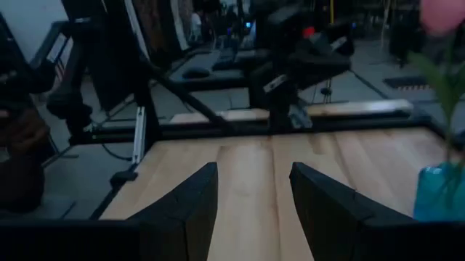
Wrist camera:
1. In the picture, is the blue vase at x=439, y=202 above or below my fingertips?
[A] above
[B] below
B
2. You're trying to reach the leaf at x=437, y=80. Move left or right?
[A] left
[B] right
B
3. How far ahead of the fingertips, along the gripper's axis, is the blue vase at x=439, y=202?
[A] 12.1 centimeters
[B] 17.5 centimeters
B
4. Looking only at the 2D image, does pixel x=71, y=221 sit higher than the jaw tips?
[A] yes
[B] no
B
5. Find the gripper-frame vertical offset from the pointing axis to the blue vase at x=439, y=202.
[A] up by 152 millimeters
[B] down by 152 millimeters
B
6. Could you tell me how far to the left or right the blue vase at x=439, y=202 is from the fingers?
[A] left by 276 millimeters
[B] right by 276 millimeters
B
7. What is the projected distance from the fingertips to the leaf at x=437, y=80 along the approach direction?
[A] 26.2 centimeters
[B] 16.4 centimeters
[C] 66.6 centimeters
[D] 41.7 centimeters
B
